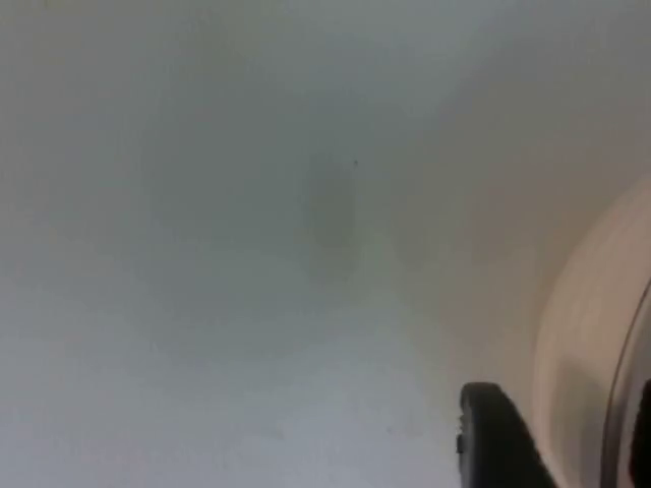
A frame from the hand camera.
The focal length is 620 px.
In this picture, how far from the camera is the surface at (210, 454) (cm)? It's 16.7 cm away.
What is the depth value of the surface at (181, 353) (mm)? It's about 162 mm away.
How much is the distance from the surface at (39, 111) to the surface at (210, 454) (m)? 0.096 m
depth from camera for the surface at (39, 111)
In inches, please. Close to 5.8 in.
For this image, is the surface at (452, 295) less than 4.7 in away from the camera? No
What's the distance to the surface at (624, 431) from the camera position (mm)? 114 mm, roughly.
